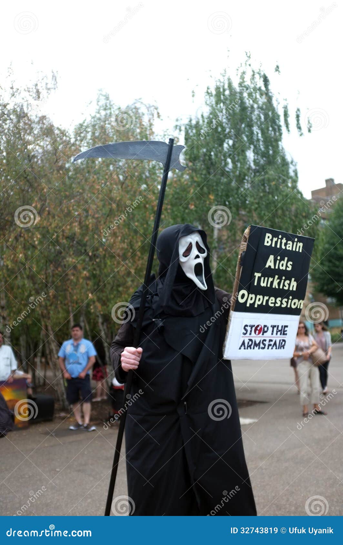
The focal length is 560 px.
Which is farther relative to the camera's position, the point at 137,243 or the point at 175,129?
the point at 175,129

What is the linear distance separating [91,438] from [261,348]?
7.14 metres

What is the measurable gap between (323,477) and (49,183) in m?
7.33

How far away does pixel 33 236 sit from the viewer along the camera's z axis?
35.3ft

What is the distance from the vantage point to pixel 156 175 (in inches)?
498

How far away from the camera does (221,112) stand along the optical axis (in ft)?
48.5

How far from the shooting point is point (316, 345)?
1148 centimetres

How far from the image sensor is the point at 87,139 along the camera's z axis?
11734 millimetres

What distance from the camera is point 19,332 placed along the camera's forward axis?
66.2 feet

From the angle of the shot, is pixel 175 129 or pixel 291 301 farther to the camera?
pixel 175 129

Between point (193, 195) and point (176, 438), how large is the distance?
11169mm

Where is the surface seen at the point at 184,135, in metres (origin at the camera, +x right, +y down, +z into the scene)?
(0.34, -3.67, 14.98)

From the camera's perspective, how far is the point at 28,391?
11.6 metres

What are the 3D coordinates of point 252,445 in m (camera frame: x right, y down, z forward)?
(1.27, 2.72, 8.83)

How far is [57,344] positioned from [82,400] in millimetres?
3167

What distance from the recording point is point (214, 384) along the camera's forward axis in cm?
339

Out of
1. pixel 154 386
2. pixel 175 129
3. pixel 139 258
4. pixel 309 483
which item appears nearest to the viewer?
pixel 154 386

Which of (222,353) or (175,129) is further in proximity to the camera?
(175,129)

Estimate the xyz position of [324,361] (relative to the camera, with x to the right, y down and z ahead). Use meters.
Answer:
(3.29, 1.91, 12.05)

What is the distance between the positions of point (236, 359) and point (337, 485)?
3.69 metres

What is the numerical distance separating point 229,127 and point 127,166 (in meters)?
4.00

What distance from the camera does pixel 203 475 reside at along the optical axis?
3311mm

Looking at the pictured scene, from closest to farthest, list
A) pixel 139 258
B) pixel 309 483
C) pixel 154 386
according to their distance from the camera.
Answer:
pixel 154 386
pixel 309 483
pixel 139 258
